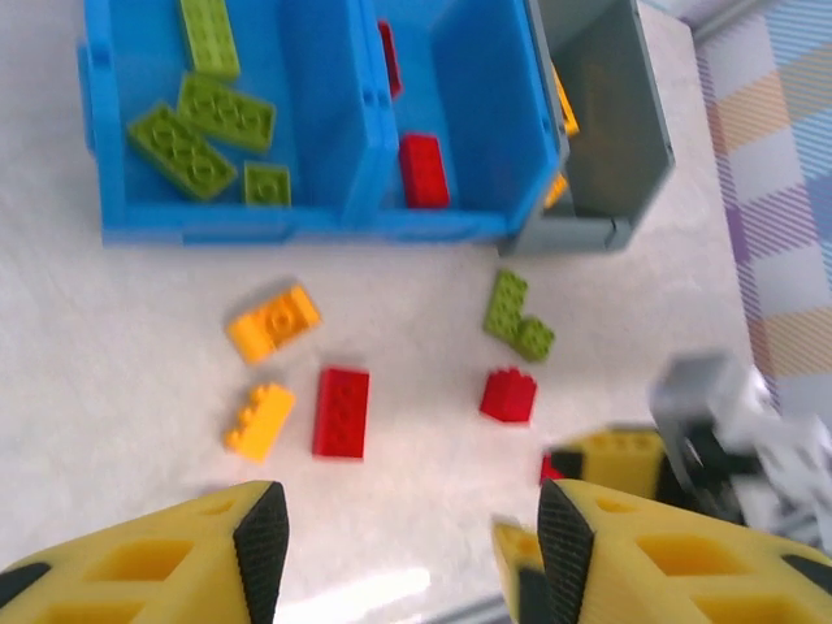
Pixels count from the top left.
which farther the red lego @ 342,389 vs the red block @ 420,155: red block
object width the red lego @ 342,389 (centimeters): 3.6
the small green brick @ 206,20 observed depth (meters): 0.361
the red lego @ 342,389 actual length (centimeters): 6.1
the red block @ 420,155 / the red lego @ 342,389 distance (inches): 8.2
